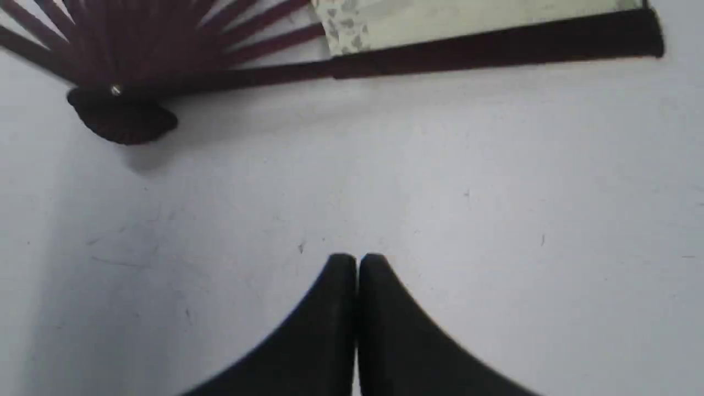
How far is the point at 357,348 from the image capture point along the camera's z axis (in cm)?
10.3

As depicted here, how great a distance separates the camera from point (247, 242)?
0.289 metres

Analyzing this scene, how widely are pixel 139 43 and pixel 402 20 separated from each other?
0.150 m

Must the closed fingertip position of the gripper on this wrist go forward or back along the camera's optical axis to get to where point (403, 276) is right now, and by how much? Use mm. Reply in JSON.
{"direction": "forward", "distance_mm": 170}

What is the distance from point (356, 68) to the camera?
293 millimetres

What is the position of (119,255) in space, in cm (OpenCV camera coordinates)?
(-13.5, 4.9, 28.4)

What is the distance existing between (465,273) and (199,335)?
0.509 feet

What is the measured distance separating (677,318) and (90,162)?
354mm

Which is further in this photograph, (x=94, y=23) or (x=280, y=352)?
(x=94, y=23)

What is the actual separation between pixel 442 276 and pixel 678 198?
15.2 centimetres

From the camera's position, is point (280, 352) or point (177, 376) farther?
point (177, 376)

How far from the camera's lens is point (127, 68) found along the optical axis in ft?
0.899

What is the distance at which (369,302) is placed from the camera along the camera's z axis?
0.091 m

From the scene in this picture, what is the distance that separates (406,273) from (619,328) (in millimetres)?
129

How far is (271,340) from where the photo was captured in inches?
3.04

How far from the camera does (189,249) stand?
0.286m

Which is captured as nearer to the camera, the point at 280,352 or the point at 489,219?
the point at 280,352

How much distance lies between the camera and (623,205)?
0.303 metres

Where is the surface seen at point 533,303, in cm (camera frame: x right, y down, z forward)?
(10.2, 7.9, 29.4)

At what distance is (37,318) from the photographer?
27.9cm

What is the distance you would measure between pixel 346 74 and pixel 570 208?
6.12 inches

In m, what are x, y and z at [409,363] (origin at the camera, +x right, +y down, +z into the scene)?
(0.007, 0.027, 0.070)

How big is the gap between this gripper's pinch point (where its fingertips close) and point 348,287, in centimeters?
2.5

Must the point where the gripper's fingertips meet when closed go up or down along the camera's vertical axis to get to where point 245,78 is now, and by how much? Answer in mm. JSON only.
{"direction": "up", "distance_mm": 80}

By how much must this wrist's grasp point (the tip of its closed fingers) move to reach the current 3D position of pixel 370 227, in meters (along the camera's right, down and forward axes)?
(0.007, 0.005, 0.172)
